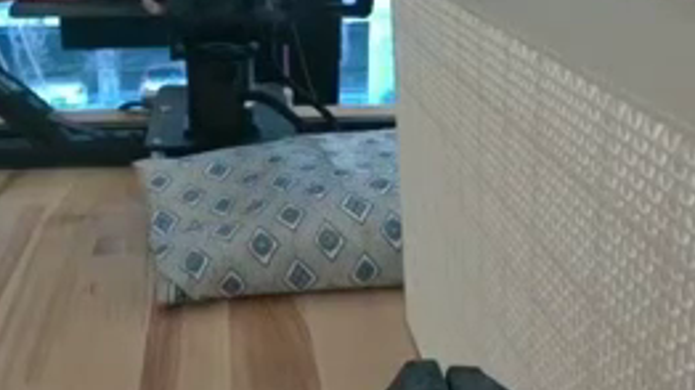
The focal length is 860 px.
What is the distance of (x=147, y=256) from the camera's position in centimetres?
55.8

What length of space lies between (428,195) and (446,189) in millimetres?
42

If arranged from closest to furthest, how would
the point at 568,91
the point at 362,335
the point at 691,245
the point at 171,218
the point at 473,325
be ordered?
the point at 691,245, the point at 568,91, the point at 473,325, the point at 362,335, the point at 171,218

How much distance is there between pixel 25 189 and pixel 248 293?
263 mm

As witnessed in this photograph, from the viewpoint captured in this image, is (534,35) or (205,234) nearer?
(534,35)

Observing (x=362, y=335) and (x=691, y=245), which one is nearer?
(x=691, y=245)

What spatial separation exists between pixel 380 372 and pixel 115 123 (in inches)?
17.00

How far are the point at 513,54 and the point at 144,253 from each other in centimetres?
37.2

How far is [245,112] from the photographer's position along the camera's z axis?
2.348 feet

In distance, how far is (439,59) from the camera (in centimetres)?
33.8

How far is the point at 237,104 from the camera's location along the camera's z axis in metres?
0.711

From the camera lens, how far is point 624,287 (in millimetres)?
179

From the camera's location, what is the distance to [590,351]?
0.658 feet

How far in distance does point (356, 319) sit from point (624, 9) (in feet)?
1.109

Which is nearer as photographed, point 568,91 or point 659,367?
point 659,367

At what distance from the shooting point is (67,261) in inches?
21.72

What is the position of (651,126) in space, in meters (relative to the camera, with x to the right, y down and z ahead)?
(0.057, -0.013, 0.161)

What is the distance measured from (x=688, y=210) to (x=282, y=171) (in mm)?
430

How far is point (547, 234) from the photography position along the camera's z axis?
0.229 metres

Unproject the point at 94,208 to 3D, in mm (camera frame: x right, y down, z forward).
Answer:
(-186, 11, 636)

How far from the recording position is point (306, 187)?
1.767ft

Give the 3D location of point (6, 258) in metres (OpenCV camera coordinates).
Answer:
(-0.218, 0.041, 0.550)

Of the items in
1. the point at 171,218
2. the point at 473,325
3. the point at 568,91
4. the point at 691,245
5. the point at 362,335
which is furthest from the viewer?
the point at 171,218
